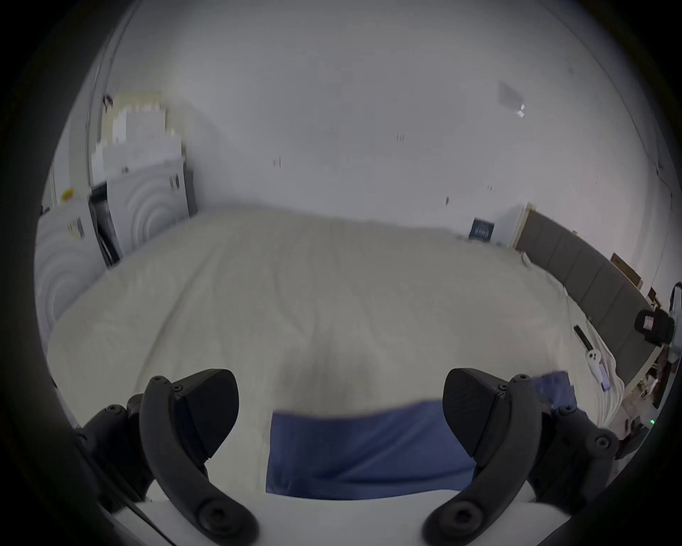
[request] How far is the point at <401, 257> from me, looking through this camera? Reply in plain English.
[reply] Roughly 707 mm from the viewpoint.
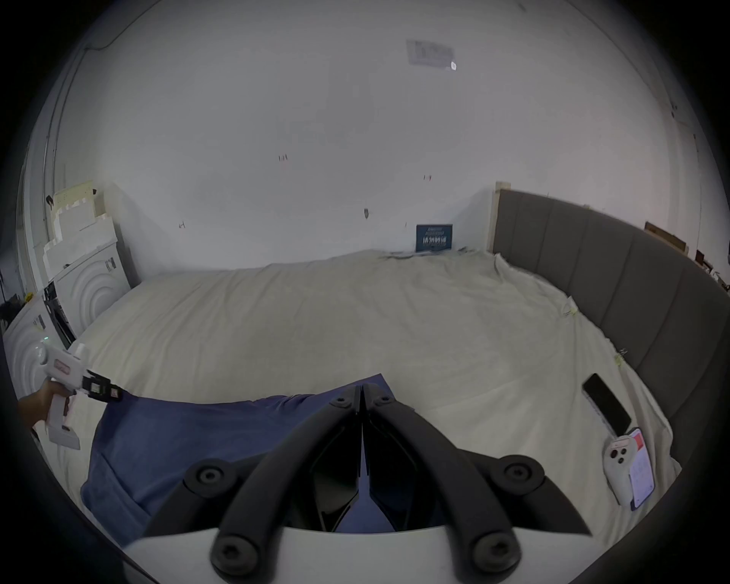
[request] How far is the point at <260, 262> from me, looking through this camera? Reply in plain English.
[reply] Roughly 974 mm from the viewpoint.
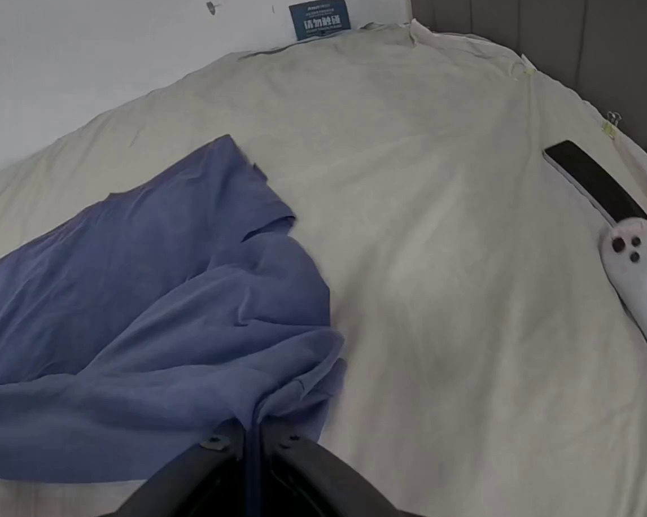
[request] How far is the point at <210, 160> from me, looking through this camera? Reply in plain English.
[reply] Roughly 354 mm from the viewpoint.
